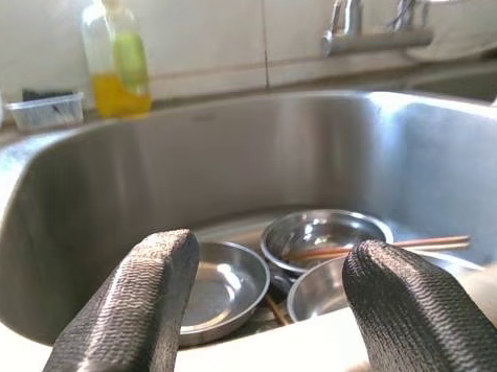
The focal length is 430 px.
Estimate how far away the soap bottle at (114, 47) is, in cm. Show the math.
Physical size ≈ 6.7 cm
Edge pixels: (86, 53), (141, 42)
Apparent size = √((141 − 86)² + (53 − 42)²) = 56 px
Distance = focal length × physical size ÷ apparent size = 430 × 6.7 ÷ 56 = 51.4 cm
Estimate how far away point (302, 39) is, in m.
0.638
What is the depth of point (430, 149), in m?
0.490
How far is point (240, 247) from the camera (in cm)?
54.1
